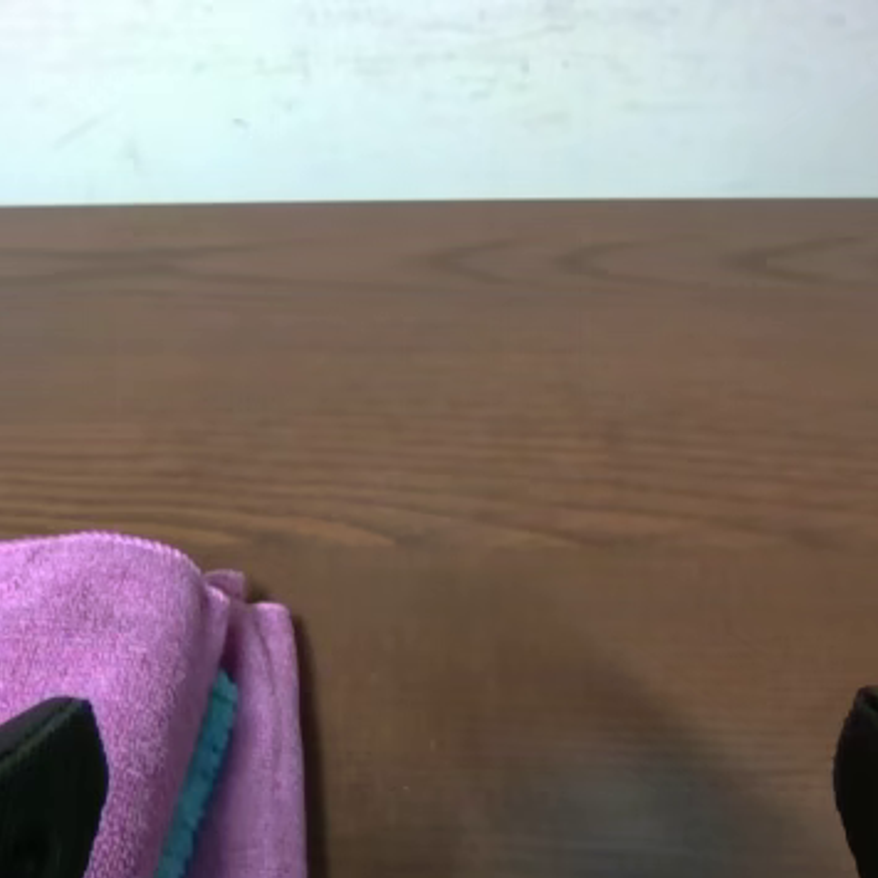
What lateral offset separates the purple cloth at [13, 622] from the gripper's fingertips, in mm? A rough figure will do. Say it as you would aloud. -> One hundred seven millimetres to the left.
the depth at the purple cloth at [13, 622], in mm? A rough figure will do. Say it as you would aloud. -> One hundred ninety-three millimetres.
